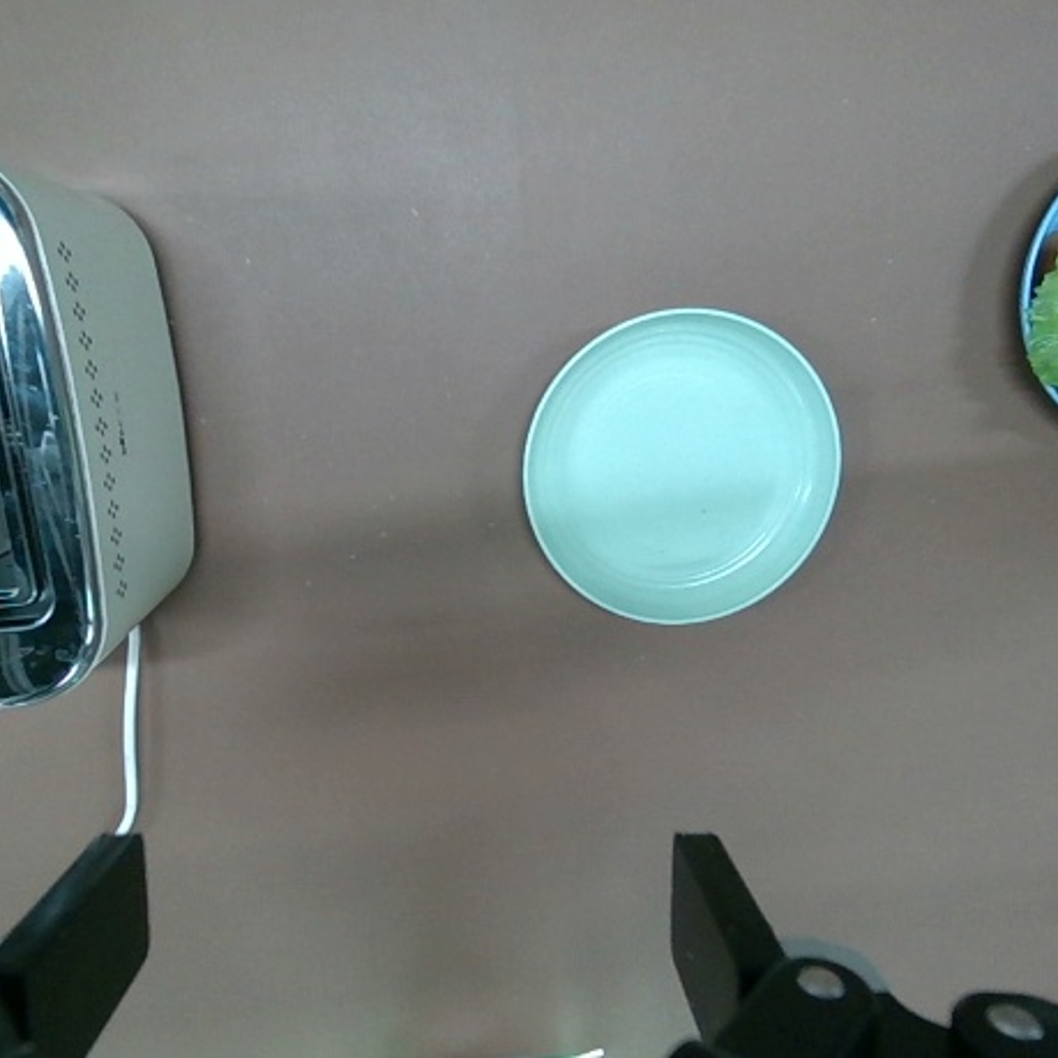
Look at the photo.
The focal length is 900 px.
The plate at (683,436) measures 0.200 m across.
